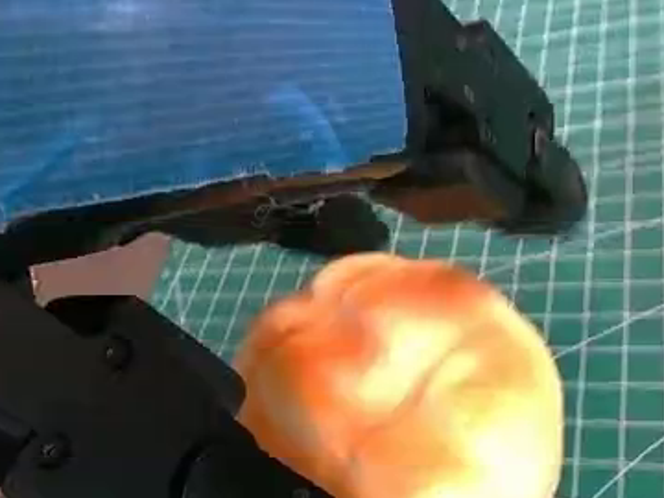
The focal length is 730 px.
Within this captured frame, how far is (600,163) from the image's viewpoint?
0.207 metres

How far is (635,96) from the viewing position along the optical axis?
21.8cm

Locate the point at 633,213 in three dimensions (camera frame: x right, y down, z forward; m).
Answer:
(0.082, -0.010, 0.191)

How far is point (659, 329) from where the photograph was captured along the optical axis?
0.167 meters

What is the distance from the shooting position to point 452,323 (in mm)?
136

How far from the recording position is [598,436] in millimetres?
157

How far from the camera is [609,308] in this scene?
0.577ft

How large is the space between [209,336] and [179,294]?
2.4cm

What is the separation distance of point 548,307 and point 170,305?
0.123 m

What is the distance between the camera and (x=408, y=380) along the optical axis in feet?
0.431

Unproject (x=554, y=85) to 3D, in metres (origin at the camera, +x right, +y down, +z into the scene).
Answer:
(0.073, -0.053, 0.234)

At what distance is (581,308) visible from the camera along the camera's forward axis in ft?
0.587

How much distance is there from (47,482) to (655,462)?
0.124 m

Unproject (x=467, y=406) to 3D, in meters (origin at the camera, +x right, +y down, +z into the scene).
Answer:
(0.024, 0.028, 0.127)

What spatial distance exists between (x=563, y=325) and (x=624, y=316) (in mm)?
15

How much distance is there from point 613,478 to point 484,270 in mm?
68

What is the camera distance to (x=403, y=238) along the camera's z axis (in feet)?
0.714
